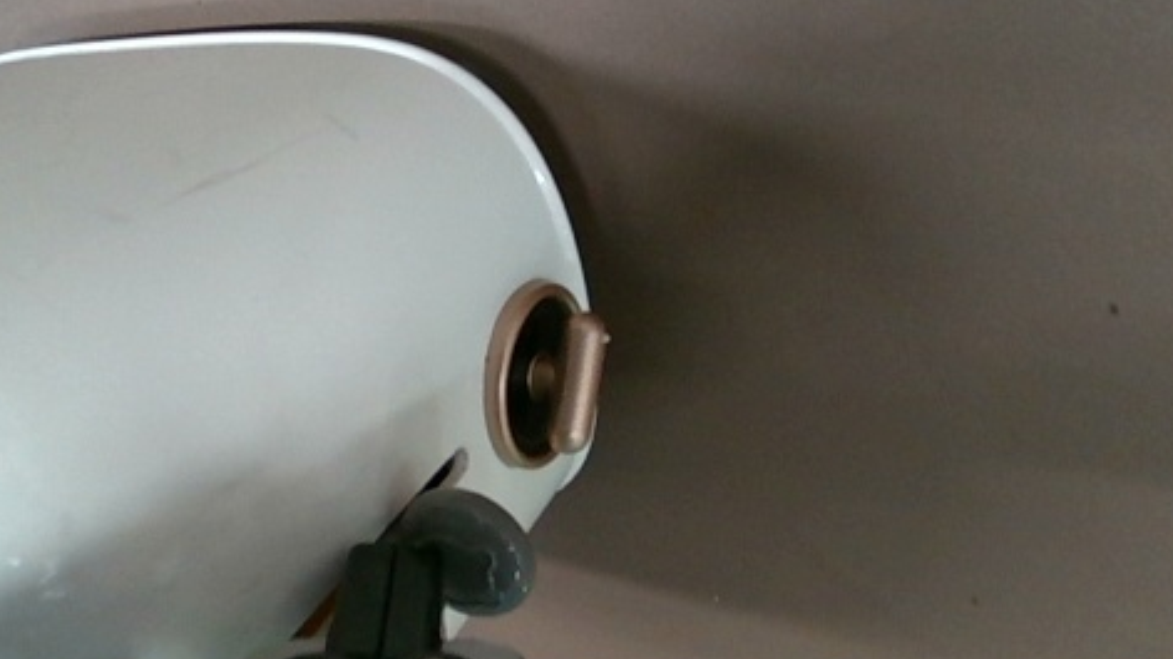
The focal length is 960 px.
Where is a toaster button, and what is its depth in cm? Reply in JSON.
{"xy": [480, 555], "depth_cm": 15.9}
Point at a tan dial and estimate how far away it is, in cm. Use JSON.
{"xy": [547, 379], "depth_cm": 20.3}
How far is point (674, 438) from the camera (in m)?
0.248
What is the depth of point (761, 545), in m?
0.249
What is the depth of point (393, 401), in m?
0.167
